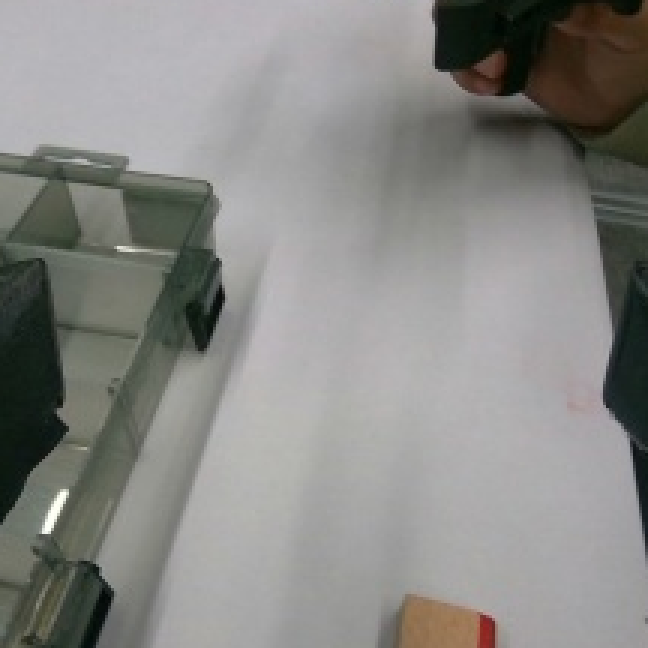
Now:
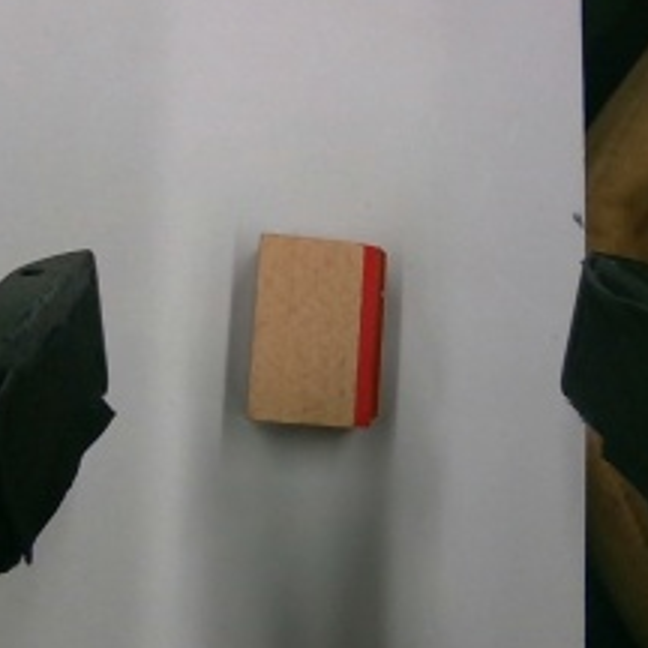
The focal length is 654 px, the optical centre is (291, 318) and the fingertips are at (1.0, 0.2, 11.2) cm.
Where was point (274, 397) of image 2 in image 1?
out of view
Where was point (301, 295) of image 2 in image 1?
[433, 644]
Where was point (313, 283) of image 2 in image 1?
[442, 636]
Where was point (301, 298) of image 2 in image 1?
[433, 646]
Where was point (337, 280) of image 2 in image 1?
[460, 636]
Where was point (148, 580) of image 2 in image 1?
out of view
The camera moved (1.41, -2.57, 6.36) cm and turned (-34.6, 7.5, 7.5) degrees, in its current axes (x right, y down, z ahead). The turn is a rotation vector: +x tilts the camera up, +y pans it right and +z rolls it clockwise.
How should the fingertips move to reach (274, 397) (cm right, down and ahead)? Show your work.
Match in image 1: out of view, so can't triangulate
Depth by eye: about 12.1 cm
Right of the camera = (x - centre x) * depth / focal length = (274 - 291) * 12.1 / 654 = -0.3 cm
Down from the camera = (y - centre y) * depth / focal length = (397 - 318) * 12.1 / 654 = 1.5 cm
From the fingertips = (right, down, depth) - fingertips = (-0.3, 1.5, 12.1) - (1.0, 0.2, 11.2) = (-1.3, 1.3, 0.9) cm
Between the fingers? maybe
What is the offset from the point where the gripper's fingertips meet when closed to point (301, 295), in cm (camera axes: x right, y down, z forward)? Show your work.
Match in image 1: (433, 644)
Lens distortion: small
Corrected for the turn = (433, 644) rotated by (34.6, -7.5, -7.5) degrees = (346, 210)
Shift in y = 210 - 295 = -85 px
Pixels from centre = 210 - 318 = -108 px
Depth = (focal length * move down - pixels from centre * move ahead) / shift = (654 * (-2.57) - (-108) * 6.36) / (-85) = (-1680.78 - (-686.88)) / (-85) = -993.9 / (-85) = 11.7 cm
Right of the camera = (x - centre x) * depth / focal length = (301 - 291) * 11.7 / 654 = 0.2 cm
Down from the camera = (y - centre y) * depth / focal length = (295 - 318) * 11.7 / 654 = -0.4 cm
From the fingertips = (right, down, depth) - fingertips = (0.2, -0.4, 11.7) - (1.0, 0.2, 11.2) = (-0.8, -0.6, 0.5) cm
Between the fingers? maybe
